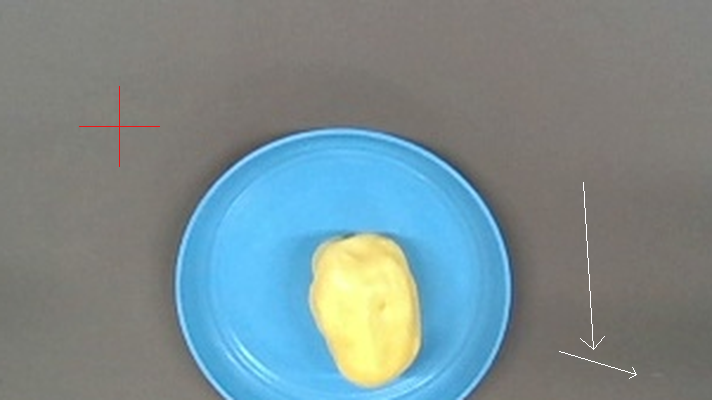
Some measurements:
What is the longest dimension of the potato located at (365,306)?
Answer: 89 mm
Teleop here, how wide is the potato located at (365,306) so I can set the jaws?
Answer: 60 mm
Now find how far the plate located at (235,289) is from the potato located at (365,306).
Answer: 96 mm
